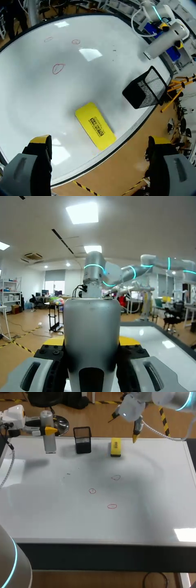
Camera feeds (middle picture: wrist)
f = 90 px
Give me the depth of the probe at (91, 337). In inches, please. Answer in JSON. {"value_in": 2.7}
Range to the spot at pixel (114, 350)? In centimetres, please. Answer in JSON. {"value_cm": 7.4}
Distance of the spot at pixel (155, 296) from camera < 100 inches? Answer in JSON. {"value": false}
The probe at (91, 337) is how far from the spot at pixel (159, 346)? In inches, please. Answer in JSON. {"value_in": 19.5}
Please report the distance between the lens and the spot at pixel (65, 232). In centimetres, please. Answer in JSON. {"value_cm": 201.0}
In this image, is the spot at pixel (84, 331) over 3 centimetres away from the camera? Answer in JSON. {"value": true}
